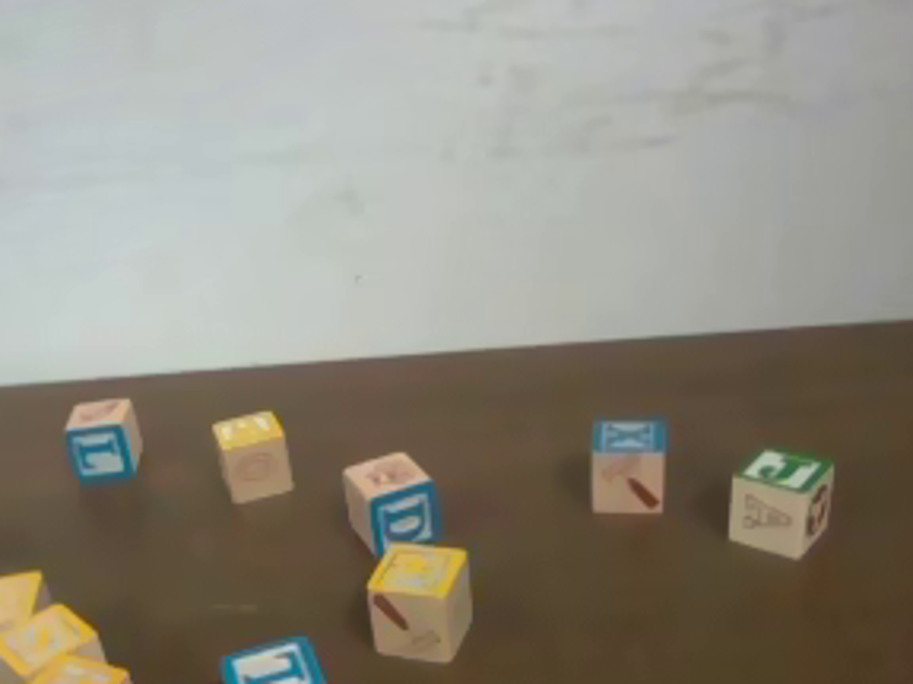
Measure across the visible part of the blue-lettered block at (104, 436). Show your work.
True size ≈ 4.2 cm
Endpoints: (104, 400), (104, 479)
Size in pixels = 479 - 400 = 79 px
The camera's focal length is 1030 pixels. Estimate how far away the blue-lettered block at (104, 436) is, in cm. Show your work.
Distance = focal length · true size / size in pixels = 1030 · 4.2 / 79 = 54.8 cm
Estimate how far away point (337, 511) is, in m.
0.486
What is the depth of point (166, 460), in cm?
55.4
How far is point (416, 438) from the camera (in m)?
0.542
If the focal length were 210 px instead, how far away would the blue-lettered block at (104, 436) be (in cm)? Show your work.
Distance = focal length · true size / size in pixels = 210 · 4.2 / 79 = 11.2 cm
